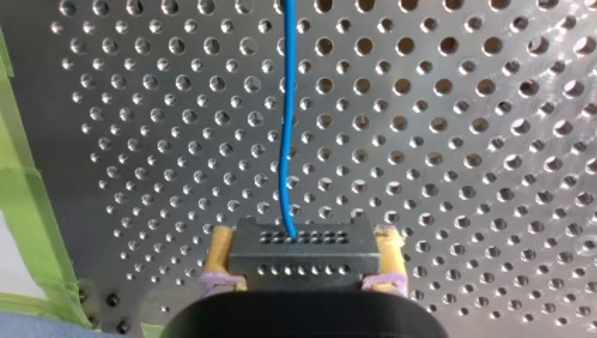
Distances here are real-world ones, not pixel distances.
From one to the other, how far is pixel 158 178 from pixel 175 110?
50mm

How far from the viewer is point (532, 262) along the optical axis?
0.26 meters

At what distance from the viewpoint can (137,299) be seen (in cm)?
33.4

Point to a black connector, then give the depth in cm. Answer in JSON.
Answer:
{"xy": [294, 255], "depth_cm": 10.3}

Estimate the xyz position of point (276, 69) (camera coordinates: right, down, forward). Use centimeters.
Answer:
(-1.2, -5.9, 22.5)

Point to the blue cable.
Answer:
[289,120]

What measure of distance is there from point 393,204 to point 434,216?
0.081 ft

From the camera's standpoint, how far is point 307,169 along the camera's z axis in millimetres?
256

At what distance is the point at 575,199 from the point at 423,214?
8.0 centimetres

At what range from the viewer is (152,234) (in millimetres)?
298

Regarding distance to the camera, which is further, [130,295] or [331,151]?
[130,295]

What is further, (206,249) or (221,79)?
(206,249)

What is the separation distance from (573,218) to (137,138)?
258 millimetres

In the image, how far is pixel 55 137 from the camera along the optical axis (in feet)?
0.89

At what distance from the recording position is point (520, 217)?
0.794ft

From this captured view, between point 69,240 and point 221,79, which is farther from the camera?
point 69,240

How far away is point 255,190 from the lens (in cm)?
26.6

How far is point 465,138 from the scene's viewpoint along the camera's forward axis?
0.741 ft

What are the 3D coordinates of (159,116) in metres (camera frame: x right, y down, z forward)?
(-0.085, -0.039, 0.256)
